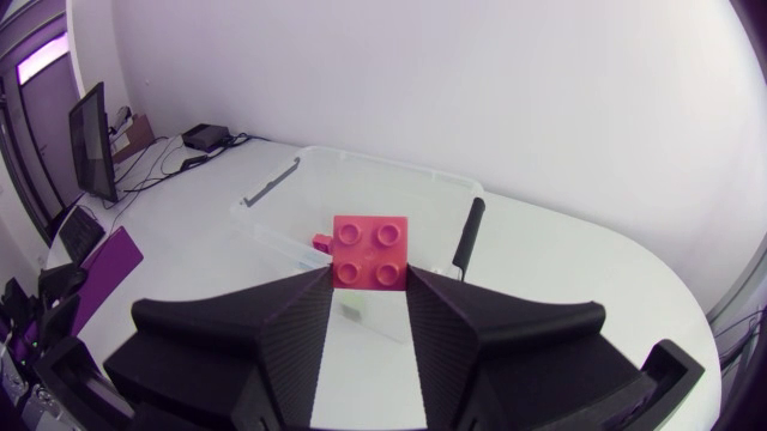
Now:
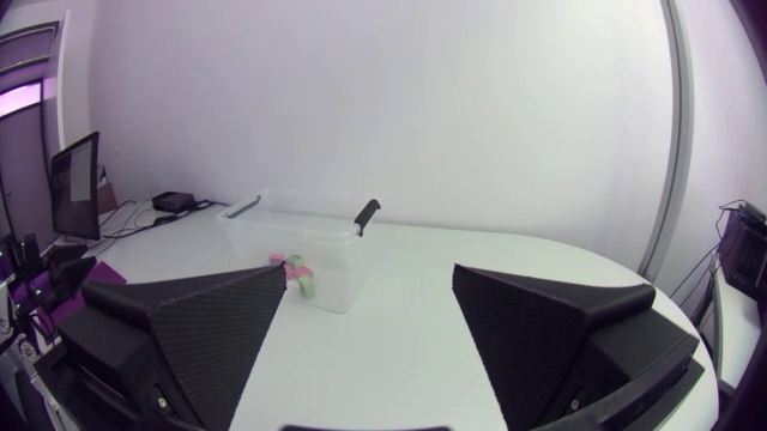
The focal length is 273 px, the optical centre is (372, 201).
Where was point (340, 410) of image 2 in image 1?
out of view
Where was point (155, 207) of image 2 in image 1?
[186, 145]
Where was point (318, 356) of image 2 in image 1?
[368, 406]
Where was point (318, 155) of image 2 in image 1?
[385, 87]
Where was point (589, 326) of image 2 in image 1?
on the gripper
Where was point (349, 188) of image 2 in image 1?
[425, 135]
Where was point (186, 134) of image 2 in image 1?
[216, 60]
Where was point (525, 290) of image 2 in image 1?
on the gripper
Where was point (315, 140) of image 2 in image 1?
[382, 68]
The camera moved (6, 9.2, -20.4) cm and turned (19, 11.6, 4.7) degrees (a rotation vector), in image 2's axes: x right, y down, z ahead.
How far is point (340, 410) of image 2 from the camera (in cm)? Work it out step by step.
Match in image 1: out of view, so can't triangulate
Depth by eye ~ 28.1 cm
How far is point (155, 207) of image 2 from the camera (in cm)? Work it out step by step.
Match in image 1: (186, 145)
Lens distortion: too large to triangulate
Depth by eye ~ 99.2 cm
